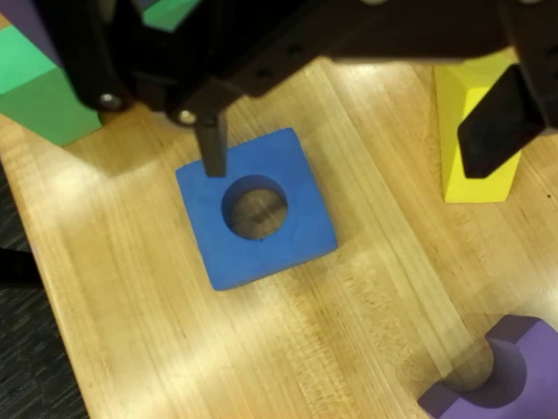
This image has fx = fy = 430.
**Compute the depth of pixel <555, 281> in camera coordinates. I need it in cm.**
26.8 cm.

**Compute the depth difference, pixel <539, 262> minus pixel <546, 394>. I need it in cm.**
4.7 cm.

**camera to pixel <461, 381> distance pls
I need it in cm.**
26.3 cm.

